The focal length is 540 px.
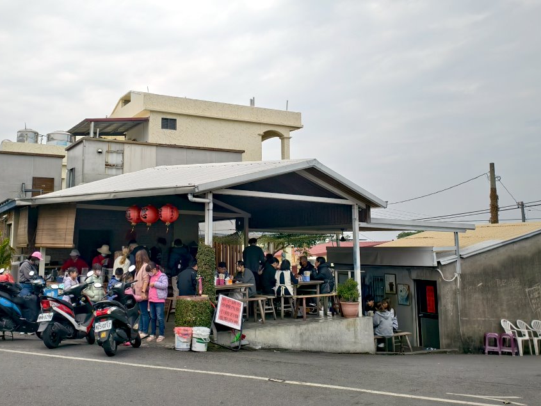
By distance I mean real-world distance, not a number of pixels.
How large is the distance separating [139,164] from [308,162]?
1286 centimetres

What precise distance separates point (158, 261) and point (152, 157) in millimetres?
8275

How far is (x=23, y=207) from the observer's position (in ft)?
43.4

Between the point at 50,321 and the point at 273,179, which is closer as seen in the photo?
the point at 50,321

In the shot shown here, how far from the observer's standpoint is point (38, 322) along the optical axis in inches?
363

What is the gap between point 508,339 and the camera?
1544 cm

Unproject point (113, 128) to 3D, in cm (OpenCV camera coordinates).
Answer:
(-775, -369, 2638)

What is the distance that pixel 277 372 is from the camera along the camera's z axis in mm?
7837

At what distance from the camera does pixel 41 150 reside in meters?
32.6

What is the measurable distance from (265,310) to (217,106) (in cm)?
1932

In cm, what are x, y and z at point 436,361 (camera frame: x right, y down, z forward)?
(363, 347, 1174)

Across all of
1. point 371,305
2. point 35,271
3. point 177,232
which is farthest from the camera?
point 177,232

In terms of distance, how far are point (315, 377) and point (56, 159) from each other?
21.1 metres

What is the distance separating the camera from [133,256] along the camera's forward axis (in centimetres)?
1249

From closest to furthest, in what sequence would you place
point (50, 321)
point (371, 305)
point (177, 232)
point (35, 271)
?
point (50, 321) → point (35, 271) → point (371, 305) → point (177, 232)

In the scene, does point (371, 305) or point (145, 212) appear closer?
point (145, 212)

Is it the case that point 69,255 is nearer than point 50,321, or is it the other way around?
point 50,321

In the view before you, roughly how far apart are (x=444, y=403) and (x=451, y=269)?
9088 mm

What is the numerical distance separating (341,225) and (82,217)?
719 centimetres

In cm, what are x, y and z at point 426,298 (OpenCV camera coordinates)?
(451, 275, 1555)

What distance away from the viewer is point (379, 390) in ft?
22.9

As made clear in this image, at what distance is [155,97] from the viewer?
28.1 meters

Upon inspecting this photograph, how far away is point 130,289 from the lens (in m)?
9.46
